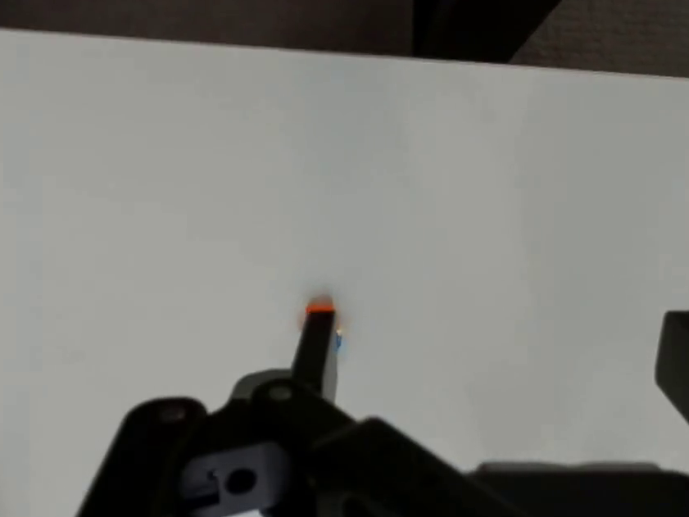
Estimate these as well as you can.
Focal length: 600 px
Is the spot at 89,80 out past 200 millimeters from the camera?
Yes.
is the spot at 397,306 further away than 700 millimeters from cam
No.
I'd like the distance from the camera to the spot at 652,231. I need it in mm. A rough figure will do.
That's 348 millimeters.
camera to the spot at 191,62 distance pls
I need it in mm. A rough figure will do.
Somewhere near 349 millimeters.
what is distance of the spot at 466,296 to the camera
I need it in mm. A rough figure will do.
Estimated at 348 millimeters.
